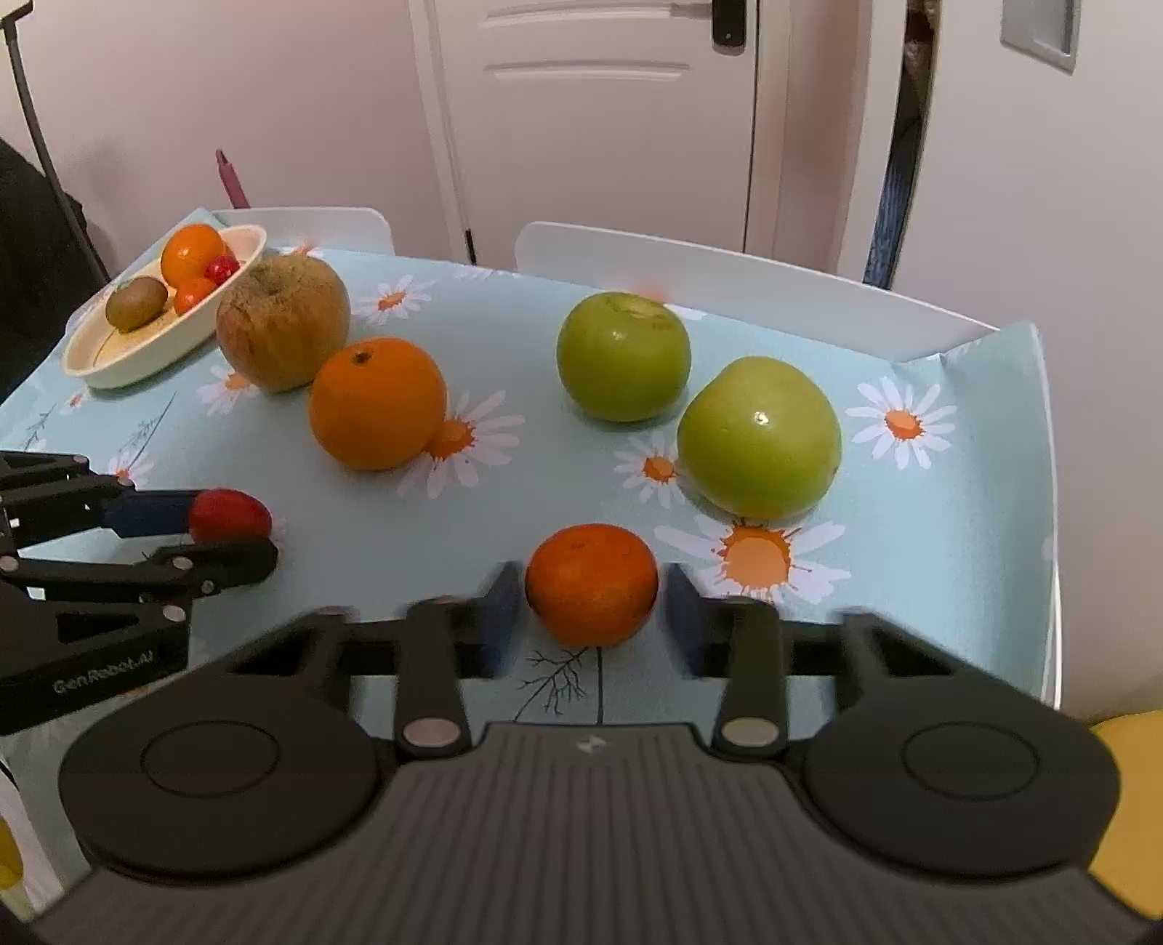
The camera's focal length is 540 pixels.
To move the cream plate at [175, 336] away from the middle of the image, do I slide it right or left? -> Left
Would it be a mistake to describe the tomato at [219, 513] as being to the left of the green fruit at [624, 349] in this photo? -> No
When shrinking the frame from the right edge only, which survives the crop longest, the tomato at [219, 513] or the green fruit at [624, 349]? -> The tomato
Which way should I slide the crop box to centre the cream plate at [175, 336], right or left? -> Left
